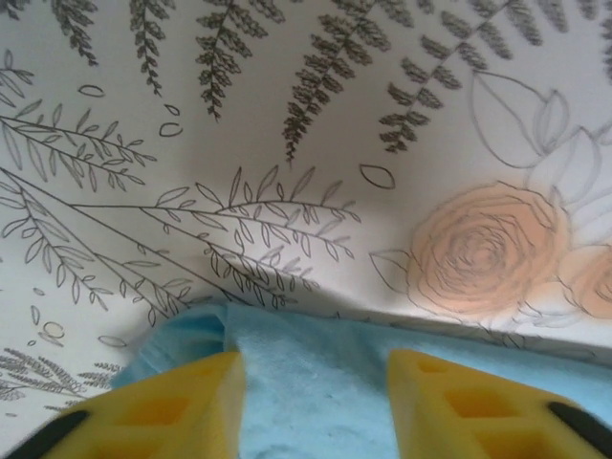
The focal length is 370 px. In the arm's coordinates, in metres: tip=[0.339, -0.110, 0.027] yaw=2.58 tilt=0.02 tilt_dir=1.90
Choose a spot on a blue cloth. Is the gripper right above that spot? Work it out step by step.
Blue cloth: at (317, 402)
Spot straight below the gripper: (315, 340)
Gap right in the image ≈ 0.001 m
Gap up in the image ≈ -0.022 m
Image right, in the arm's axes = (cos(yaw), sin(yaw)) = (cos(2.58), sin(2.58)) = (-0.846, 0.533)
Image up, in the arm's axes = (-sin(yaw), cos(yaw)) = (-0.533, -0.846)
Move = gap right × image right + gap up × image up = 0.001 × (-0.846, 0.533) + (-0.022) × (-0.533, -0.846) = (0.011, 0.019) m
Target = tip + move = (0.339, -0.110) + (0.011, 0.019) = (0.350, -0.091) m
Length of the move = √(0.011² + 0.019²) = 0.022 m
Lined up (within 0.02 m)? 0.022 ≥ 0.02, so no
